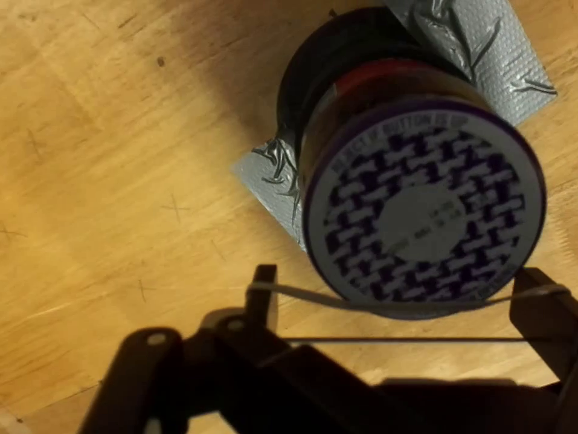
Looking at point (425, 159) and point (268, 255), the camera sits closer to point (425, 159).
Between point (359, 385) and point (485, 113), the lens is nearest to point (359, 385).
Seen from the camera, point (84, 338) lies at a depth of 12.8 inches.
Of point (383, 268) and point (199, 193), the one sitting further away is point (199, 193).
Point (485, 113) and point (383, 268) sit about 2.0 inches from each other.
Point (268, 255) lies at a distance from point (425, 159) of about 7.2 inches.
